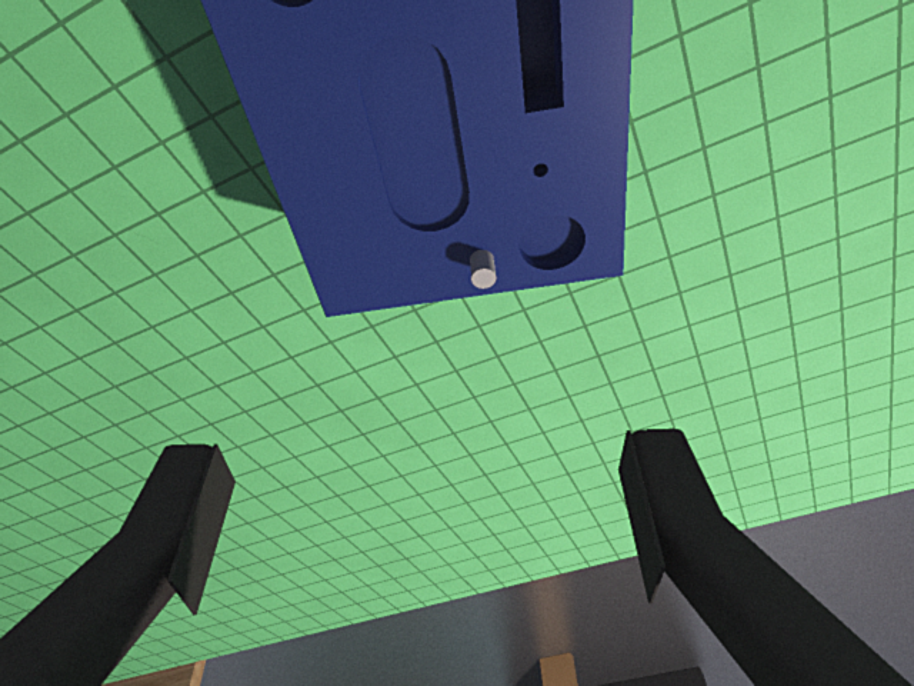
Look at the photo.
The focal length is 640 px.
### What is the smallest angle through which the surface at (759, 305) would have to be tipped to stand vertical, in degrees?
90°.

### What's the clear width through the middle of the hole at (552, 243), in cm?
2.4 cm.

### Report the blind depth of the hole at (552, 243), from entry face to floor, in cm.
0.6 cm.

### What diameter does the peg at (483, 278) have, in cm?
0.9 cm.

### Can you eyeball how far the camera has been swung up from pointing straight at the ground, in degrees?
44°.

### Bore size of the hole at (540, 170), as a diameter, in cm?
0.5 cm.

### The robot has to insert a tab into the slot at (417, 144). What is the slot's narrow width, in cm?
2.8 cm.

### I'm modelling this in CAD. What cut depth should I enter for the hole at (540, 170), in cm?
0.5 cm.

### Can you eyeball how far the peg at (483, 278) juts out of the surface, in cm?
1.2 cm.

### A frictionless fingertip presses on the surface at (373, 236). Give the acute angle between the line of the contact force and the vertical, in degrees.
0°.

